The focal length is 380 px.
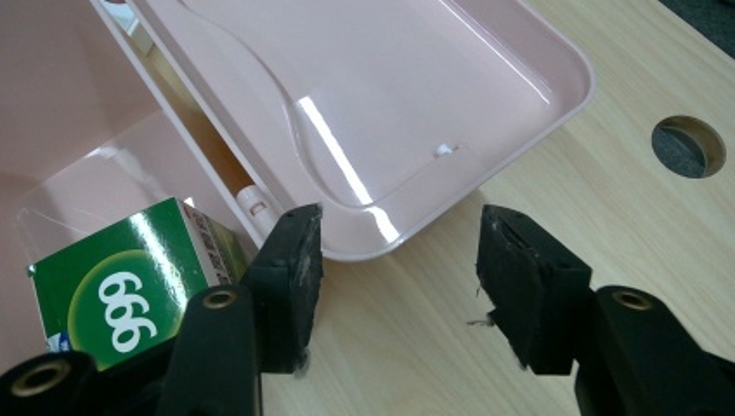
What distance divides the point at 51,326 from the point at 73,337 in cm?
1.3

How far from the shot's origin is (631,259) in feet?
0.808

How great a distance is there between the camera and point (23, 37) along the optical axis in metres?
0.200

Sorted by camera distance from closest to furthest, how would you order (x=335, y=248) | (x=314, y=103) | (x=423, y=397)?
(x=335, y=248) < (x=314, y=103) < (x=423, y=397)

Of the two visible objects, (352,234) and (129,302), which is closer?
(352,234)

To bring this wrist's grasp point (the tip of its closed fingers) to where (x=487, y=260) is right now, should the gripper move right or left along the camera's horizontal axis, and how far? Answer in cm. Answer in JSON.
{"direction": "right", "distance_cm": 2.2}

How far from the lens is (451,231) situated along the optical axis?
25.5 centimetres

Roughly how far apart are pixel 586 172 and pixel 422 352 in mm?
170

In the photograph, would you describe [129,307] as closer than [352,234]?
No

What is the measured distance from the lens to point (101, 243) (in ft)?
0.590

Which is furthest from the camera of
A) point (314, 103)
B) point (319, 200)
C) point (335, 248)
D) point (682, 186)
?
point (682, 186)

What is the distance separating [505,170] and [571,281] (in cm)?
20.9

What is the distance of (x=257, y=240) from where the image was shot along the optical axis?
0.119 m

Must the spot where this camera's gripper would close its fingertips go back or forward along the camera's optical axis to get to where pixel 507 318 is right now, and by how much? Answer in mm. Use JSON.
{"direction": "back", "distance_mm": 27}

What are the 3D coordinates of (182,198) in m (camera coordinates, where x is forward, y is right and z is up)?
(0.267, -0.130, 0.007)

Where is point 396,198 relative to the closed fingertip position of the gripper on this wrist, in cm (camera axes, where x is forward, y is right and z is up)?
(4.3, 0.3, 1.3)

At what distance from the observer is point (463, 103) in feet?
0.595

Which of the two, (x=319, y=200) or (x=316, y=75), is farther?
(x=316, y=75)

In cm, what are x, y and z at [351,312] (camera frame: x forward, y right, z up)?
(24.1, -1.0, -6.7)

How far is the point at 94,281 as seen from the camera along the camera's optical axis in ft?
0.571

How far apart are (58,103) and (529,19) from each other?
0.924 feet

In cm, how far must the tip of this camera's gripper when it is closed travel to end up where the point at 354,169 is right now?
6.1

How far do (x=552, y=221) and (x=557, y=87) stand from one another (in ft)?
0.344

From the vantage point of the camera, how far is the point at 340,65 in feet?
0.606

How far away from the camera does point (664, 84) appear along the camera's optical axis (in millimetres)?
284

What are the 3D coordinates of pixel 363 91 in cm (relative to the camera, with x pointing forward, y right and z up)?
(18.1, -0.1, 5.7)

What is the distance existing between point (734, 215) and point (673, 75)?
0.370 ft
